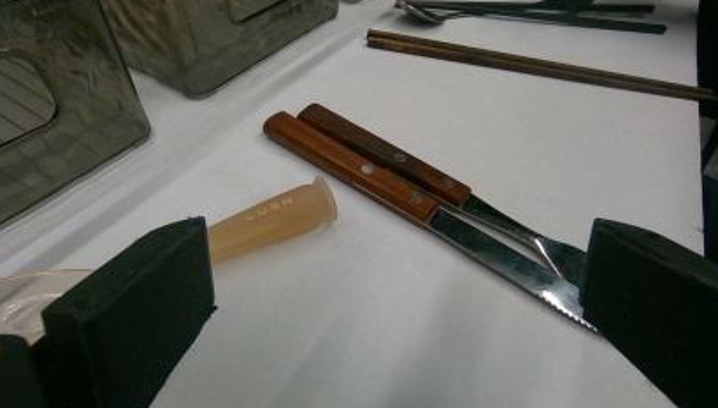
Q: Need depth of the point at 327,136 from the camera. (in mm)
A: 201 mm
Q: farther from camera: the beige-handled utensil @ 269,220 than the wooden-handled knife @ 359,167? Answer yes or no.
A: no
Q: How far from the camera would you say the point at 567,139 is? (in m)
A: 0.225 m
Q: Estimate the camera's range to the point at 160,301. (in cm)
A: 6.8 cm
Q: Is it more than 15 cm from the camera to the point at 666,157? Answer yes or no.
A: yes
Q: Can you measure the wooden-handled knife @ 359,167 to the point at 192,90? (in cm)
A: 11.1 cm
